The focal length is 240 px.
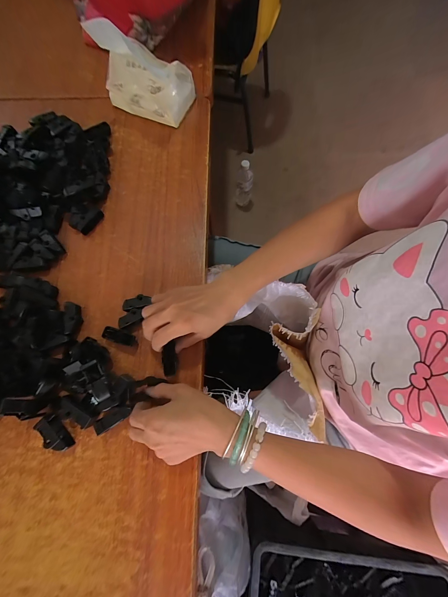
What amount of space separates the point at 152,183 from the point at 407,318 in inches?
15.69

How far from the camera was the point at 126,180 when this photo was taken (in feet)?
1.345

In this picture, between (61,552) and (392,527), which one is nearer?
(392,527)

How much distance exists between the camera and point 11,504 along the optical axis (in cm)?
29.3

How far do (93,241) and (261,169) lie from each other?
1.154m

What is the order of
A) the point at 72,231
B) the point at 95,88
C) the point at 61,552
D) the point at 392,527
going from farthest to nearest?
the point at 95,88 → the point at 72,231 → the point at 61,552 → the point at 392,527

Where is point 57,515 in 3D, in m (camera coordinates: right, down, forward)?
(-0.201, 0.262, 0.289)

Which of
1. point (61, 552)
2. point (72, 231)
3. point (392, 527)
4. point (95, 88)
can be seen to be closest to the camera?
point (392, 527)

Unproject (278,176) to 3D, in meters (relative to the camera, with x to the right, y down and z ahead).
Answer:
(0.307, -0.695, 1.356)

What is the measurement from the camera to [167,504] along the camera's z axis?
0.289 m

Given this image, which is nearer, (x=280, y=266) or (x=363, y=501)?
(x=363, y=501)

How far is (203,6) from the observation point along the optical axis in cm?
46.2

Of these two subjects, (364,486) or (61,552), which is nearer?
(364,486)

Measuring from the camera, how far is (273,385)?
478 millimetres

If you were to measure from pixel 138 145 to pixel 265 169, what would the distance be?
3.383ft

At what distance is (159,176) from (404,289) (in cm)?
38.8

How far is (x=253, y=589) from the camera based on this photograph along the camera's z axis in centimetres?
49.8

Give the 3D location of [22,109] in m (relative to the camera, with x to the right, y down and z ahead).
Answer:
(-0.391, -0.366, 0.464)

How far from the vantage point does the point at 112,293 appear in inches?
14.13

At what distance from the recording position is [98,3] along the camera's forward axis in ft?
1.491

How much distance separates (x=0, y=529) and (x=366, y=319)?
49.1cm

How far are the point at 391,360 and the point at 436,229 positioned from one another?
11.5 cm

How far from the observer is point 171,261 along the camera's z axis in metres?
0.373
